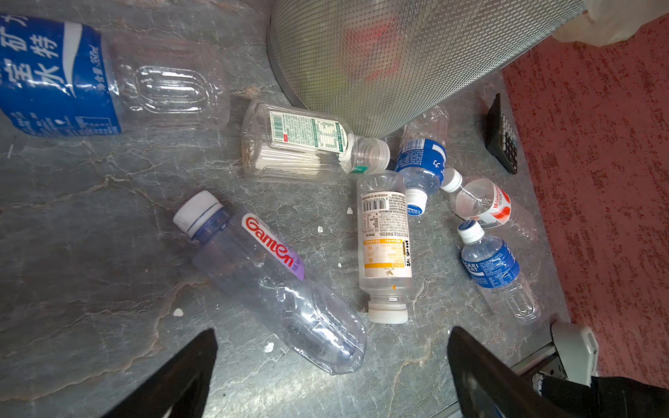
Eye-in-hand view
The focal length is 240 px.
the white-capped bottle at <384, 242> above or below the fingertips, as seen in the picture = above
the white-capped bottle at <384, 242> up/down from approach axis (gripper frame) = down: 5.0 cm
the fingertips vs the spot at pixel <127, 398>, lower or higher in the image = higher
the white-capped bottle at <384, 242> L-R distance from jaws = right: 5.6 cm
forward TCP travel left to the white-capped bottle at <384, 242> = 13.7 cm
